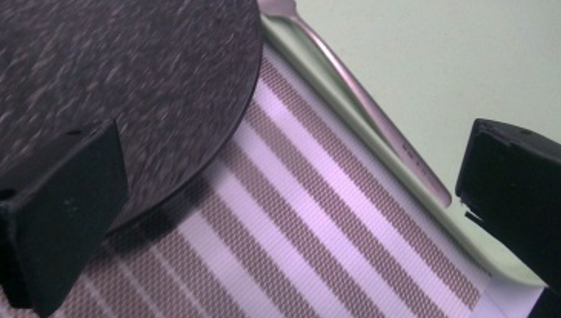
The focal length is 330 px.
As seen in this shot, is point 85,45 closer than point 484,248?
Yes

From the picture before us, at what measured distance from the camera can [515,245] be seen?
0.253 ft

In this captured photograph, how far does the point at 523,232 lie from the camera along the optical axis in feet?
0.247

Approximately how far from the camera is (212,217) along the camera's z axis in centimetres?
14.2

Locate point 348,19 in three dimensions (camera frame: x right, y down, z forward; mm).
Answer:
(41, -85, 202)

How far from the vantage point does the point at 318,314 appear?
0.139 meters

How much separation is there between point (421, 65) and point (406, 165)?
0.230ft

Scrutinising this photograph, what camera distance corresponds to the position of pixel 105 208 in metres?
0.076

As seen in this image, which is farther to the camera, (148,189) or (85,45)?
(85,45)

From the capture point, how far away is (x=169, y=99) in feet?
0.451

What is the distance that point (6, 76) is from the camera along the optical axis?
130 mm

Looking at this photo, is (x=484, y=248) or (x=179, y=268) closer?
(x=179, y=268)

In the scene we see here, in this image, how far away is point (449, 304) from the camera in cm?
15.6

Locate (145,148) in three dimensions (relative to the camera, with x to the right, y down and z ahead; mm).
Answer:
(-52, -4, 126)

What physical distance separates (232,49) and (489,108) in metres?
0.158

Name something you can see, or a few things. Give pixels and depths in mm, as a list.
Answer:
- slim silver metal fork [352,92]: 180 mm
- dark speckled round plate [83,69]: 138 mm

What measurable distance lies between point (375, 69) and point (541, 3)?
16.3cm

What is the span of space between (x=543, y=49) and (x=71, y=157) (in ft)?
0.949
